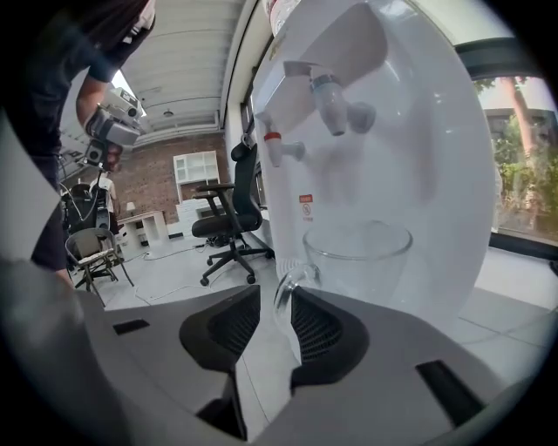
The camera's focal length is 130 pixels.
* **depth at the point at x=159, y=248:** 202.1 centimeters
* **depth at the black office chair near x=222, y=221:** 88.8 centimeters
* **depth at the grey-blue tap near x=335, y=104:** 6.8 centimeters
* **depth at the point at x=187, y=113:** 219.7 centimeters
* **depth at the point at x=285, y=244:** 25.3 centimeters
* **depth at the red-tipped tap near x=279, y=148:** 16.5 centimeters
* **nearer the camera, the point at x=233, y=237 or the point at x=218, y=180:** The point at x=233, y=237
